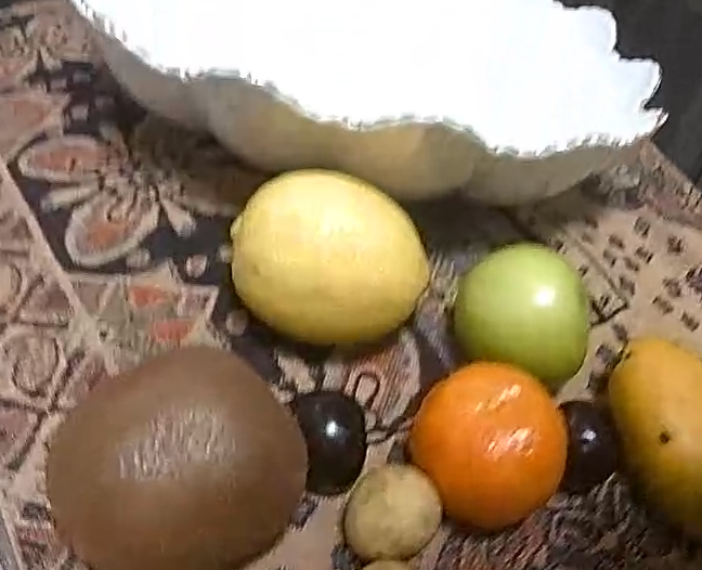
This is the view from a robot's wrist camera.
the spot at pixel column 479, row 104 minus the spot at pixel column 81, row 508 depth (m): 0.223
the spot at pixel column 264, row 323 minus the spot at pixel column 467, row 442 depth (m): 0.054
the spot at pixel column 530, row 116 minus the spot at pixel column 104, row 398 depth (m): 0.199
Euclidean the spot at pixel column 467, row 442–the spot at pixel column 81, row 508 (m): 0.101
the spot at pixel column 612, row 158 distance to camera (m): 0.266
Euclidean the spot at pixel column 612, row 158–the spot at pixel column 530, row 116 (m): 0.087
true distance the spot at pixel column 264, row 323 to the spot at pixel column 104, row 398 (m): 0.088
